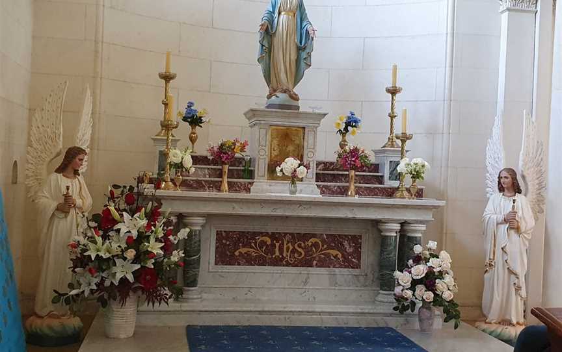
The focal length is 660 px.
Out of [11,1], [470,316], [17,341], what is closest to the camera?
[17,341]

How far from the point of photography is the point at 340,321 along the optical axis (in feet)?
23.9

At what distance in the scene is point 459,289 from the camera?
28.7 feet

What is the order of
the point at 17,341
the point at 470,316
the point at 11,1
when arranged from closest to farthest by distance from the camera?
the point at 17,341 < the point at 11,1 < the point at 470,316

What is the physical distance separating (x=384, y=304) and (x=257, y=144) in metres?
2.31

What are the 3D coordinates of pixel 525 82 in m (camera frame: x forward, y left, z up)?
(8.55, -3.18, 1.22)

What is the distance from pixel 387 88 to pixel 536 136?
6.15 ft

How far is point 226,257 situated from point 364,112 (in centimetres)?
345

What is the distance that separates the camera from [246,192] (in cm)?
762

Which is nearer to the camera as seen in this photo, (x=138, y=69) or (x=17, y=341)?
(x=17, y=341)

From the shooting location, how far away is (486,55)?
8.84 metres

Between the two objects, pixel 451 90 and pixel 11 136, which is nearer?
pixel 11 136

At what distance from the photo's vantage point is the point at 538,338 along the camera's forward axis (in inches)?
138

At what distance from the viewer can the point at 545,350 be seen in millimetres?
3502

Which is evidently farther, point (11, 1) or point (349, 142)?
point (349, 142)

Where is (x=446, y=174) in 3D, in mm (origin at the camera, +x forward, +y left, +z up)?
(8805, -2210, 22)

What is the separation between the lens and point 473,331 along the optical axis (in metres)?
7.23

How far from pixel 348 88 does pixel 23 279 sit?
5.09m

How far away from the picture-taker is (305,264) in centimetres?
740

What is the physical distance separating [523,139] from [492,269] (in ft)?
5.10

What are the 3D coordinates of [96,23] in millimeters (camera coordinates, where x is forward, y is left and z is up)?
(8312, 2324, 1931)

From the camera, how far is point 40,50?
26.5 feet

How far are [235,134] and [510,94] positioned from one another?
3728mm
